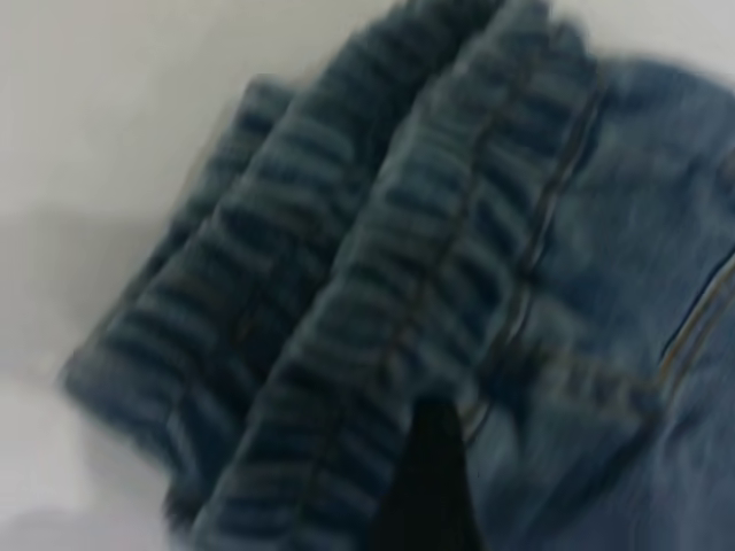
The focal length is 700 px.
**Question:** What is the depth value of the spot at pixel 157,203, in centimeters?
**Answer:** 15 centimeters

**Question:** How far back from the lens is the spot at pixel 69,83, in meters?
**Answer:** 0.15 meters

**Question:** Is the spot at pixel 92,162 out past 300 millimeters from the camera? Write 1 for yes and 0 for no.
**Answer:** 0

